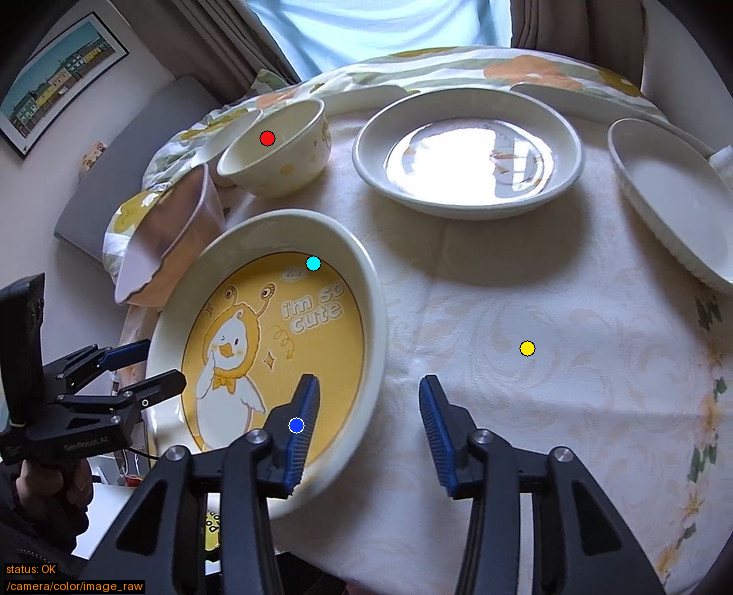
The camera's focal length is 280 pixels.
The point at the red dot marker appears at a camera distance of 0.24 meters.
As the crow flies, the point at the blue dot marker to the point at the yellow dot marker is 0.12 meters.
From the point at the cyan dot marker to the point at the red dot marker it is 0.18 meters.
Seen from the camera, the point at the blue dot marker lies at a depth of 0.09 meters.
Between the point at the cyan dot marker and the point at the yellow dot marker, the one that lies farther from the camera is the point at the cyan dot marker.
